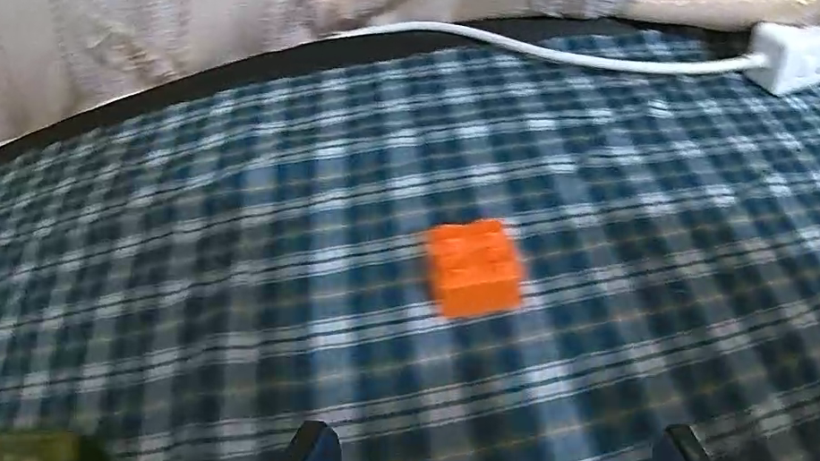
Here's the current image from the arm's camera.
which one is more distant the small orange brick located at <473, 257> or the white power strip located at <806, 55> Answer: The white power strip
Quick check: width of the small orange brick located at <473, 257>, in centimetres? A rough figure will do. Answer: Approx. 3 cm
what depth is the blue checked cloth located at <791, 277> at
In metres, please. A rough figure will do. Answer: Approx. 0.23 m
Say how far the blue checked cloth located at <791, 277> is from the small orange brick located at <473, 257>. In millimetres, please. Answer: Approx. 145 mm
